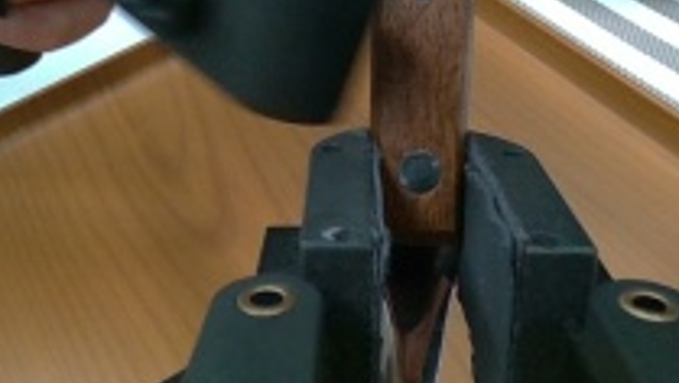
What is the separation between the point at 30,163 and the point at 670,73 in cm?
24.8

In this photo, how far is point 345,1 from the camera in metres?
0.075

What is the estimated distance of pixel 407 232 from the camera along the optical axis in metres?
0.091

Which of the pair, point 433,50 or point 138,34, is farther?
point 138,34

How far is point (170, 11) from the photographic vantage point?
82mm

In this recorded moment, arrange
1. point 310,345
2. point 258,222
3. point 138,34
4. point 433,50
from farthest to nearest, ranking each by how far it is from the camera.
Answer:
point 138,34
point 258,222
point 433,50
point 310,345

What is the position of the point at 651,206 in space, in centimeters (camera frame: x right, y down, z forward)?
(9.7, 0.4, 21.8)

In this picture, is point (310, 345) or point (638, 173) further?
point (638, 173)

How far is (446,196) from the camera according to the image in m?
0.088

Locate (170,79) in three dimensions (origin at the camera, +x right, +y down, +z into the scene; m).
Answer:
(-0.072, -0.048, 0.299)

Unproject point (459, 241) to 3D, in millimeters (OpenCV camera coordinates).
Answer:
(15, 6, 91)

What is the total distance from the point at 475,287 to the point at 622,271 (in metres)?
0.139

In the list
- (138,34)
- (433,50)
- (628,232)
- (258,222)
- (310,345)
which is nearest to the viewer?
(310,345)

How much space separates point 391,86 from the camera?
85 mm

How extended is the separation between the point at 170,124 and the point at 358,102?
76mm

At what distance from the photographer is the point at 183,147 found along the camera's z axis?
27.1 centimetres

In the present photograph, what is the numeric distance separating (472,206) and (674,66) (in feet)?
0.689

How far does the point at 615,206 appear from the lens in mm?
221

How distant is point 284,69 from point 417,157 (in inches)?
0.78

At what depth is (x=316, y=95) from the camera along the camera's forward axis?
0.084 metres

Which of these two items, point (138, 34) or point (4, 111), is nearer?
point (4, 111)

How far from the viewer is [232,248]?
0.237m

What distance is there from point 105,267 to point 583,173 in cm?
16.2
